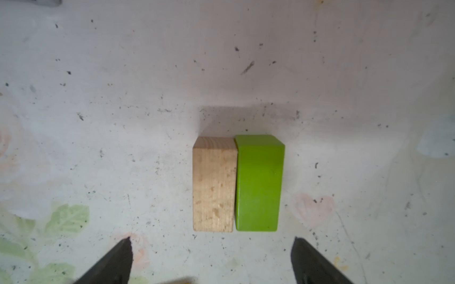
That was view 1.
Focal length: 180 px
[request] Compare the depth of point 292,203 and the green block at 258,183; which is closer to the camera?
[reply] the green block at 258,183
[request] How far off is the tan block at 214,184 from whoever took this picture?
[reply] about 11.8 centimeters
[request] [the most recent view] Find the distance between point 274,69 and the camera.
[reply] about 13.3 centimeters
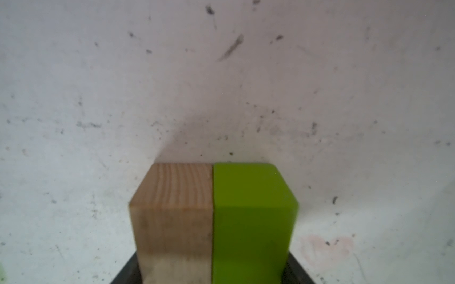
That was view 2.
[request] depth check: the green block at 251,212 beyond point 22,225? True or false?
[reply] false
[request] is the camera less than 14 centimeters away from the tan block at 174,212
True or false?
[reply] true
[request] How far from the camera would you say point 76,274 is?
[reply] about 10.5 centimeters
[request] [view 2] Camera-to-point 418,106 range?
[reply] about 8.8 centimeters
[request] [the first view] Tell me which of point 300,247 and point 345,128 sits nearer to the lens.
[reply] point 300,247
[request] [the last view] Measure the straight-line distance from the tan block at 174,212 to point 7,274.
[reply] about 14.2 centimeters
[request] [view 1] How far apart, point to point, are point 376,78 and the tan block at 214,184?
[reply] about 13.4 centimeters
